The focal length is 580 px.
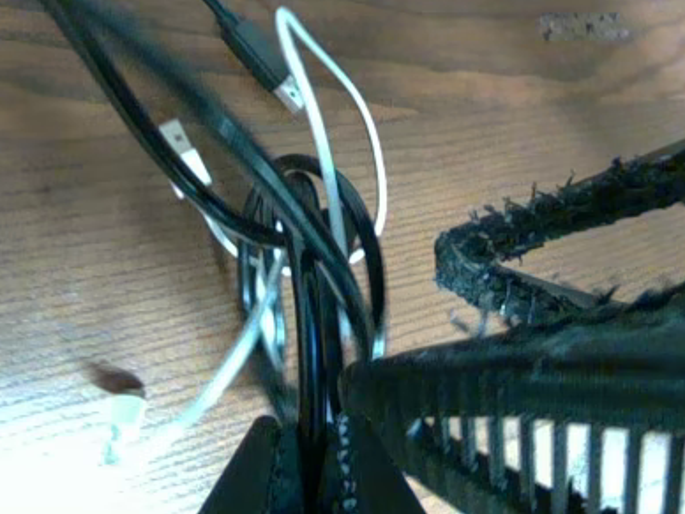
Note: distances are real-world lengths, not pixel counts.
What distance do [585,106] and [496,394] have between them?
1.004ft

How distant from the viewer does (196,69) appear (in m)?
0.213

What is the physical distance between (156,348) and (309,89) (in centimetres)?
12.0

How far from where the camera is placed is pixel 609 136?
1.149 feet

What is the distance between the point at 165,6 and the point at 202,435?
0.523ft

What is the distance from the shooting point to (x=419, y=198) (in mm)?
269

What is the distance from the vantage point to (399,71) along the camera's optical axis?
0.266 m

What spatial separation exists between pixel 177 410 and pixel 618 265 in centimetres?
27.2

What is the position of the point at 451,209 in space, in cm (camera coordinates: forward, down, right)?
(28.0, -2.3, 5.2)

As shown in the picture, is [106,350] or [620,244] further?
[620,244]

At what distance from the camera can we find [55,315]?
185 mm

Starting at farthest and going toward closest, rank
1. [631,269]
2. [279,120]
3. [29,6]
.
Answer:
[631,269]
[279,120]
[29,6]

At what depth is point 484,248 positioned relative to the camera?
146 millimetres

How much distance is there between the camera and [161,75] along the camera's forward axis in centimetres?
20.0

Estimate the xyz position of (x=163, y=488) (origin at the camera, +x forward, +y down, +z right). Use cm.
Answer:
(20.3, 8.3, -6.4)

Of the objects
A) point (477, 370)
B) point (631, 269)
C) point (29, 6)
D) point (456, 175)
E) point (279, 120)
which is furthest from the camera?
point (631, 269)

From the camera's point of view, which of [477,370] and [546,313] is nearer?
[477,370]

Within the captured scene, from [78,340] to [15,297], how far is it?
0.024m

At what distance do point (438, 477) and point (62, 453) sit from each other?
14.7cm

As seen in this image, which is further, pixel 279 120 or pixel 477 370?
pixel 279 120

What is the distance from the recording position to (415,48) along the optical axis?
0.271 metres

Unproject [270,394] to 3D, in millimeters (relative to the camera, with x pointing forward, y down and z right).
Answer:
(226, 54, -28)

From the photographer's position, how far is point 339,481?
74 mm
